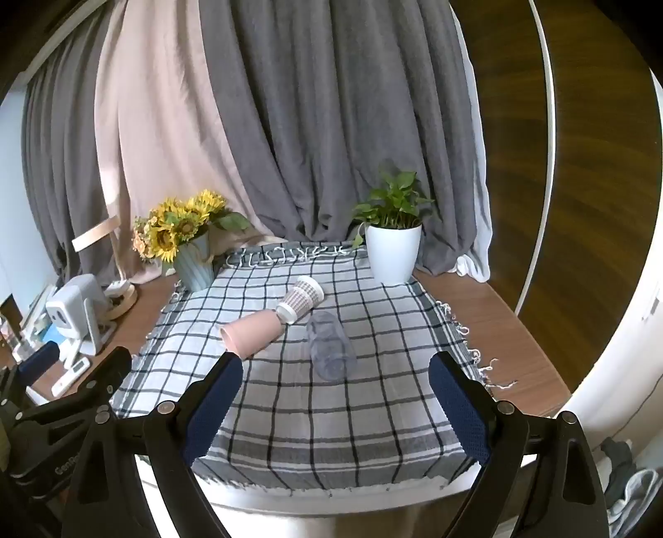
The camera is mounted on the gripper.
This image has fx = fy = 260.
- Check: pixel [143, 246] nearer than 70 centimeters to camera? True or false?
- True
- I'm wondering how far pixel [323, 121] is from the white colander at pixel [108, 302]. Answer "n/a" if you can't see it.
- n/a
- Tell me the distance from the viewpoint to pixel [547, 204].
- Roughly 34.9 centimeters.
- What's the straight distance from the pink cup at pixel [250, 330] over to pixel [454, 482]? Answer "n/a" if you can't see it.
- Roughly 46.2 centimeters in a straight line.
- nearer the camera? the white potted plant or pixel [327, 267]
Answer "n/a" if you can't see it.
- The white potted plant is closer.
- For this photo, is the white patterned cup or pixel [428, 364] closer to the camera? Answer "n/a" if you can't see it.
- Pixel [428, 364] is nearer the lens.
